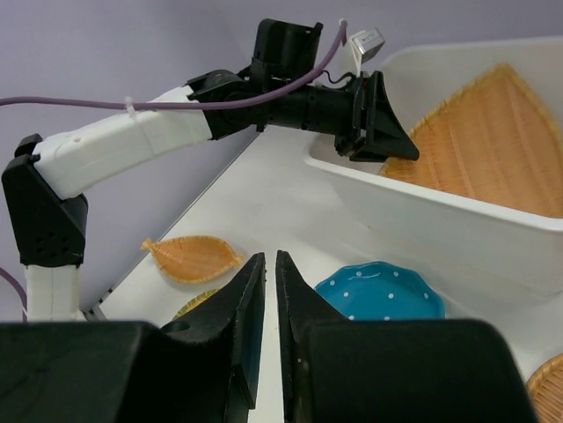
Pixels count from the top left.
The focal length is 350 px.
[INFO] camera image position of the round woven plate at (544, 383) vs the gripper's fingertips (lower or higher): lower
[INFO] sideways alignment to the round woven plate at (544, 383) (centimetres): right by 24.8
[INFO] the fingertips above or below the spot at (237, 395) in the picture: above
